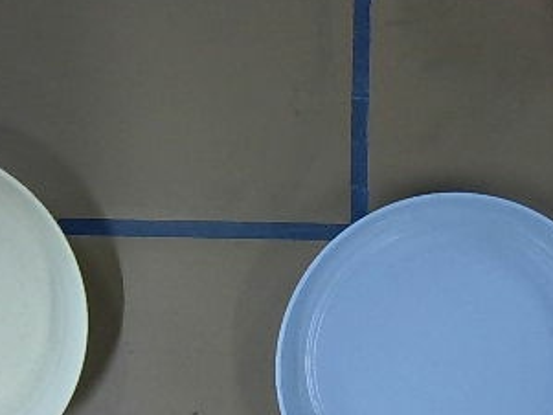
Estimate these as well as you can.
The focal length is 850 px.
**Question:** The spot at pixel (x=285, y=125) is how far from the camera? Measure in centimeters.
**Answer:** 49.8 centimetres

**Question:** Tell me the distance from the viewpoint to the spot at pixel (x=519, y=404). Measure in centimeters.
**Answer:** 49.3 centimetres

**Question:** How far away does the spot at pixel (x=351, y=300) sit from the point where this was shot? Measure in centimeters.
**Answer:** 49.3 centimetres

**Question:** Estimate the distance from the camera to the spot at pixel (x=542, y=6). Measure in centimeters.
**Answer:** 48.9 centimetres

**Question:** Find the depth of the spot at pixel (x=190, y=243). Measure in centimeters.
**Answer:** 50.4 centimetres

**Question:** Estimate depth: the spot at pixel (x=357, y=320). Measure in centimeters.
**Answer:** 49.5 centimetres

